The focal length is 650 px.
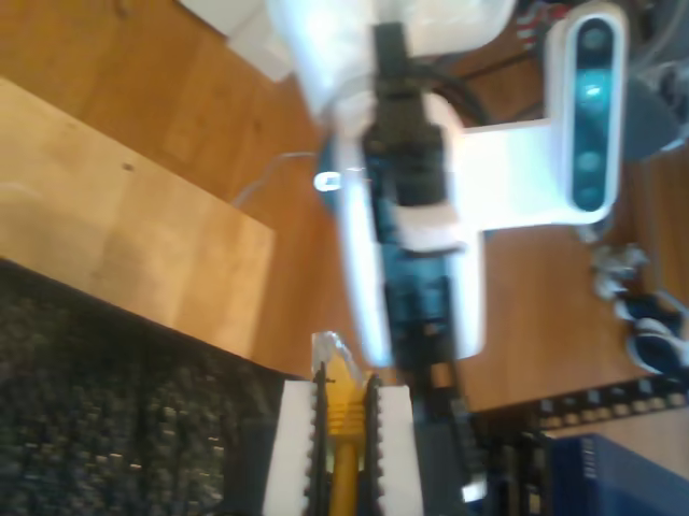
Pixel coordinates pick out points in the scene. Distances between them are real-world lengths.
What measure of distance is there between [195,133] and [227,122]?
0.111 m

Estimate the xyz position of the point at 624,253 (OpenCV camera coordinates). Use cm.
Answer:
(105.5, -0.9, 255.9)

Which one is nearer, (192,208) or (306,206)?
(192,208)

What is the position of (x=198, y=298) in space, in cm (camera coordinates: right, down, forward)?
(-16.2, 4.5, 69.0)

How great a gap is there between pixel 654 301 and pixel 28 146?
237.6cm

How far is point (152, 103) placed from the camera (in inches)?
58.54

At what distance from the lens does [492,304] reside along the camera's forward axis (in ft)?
6.656

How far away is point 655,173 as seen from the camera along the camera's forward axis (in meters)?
2.675

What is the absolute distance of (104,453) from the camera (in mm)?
479

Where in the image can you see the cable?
[345, 441]

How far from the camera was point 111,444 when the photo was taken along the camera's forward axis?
484mm

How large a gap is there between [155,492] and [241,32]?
4.635ft

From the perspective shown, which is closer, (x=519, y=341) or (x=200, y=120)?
(x=200, y=120)

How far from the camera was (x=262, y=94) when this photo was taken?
1740mm

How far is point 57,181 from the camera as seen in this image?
63.4 cm

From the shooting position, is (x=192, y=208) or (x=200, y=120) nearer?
(x=192, y=208)

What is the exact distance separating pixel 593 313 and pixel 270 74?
1.460m

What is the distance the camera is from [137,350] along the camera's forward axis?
0.519 metres
